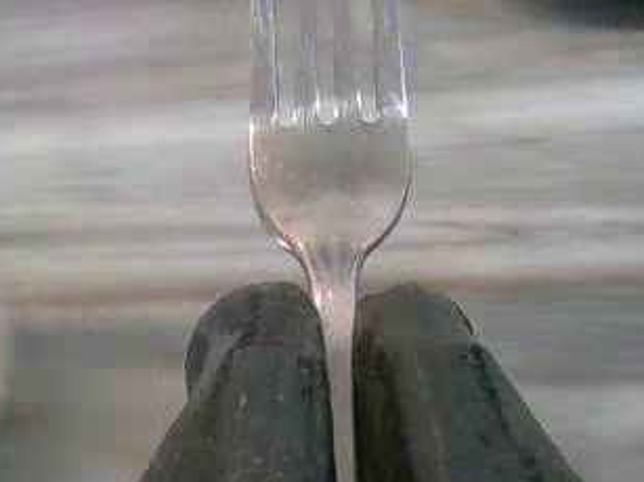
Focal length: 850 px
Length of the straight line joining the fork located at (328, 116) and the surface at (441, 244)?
Estimated: 3.8 in.
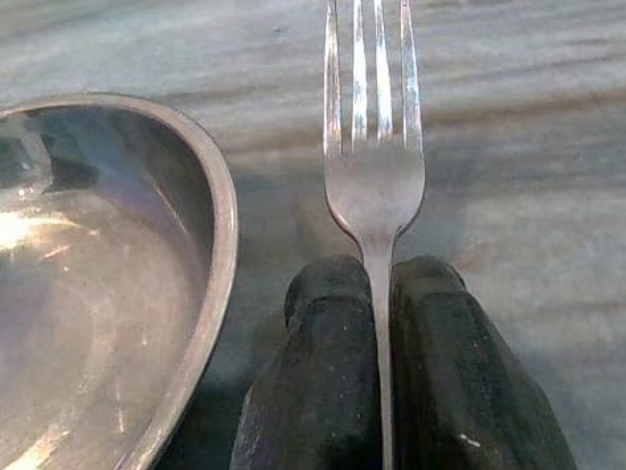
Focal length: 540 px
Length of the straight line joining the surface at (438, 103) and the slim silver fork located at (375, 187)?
Estimated: 1.6 in.
